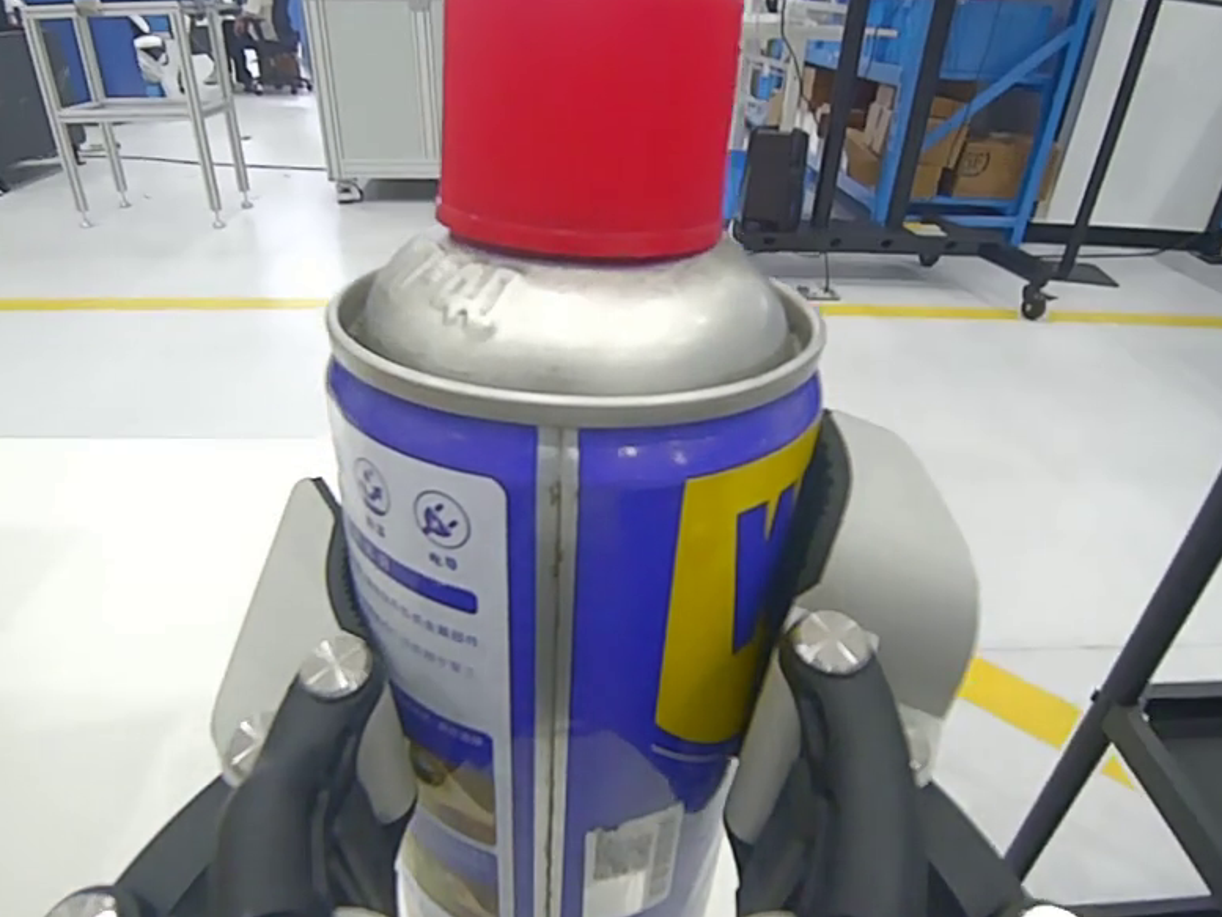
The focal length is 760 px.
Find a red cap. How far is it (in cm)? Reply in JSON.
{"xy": [587, 77], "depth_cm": 7.4}
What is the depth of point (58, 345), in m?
1.911
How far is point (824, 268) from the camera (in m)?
2.617
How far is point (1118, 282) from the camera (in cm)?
252.5
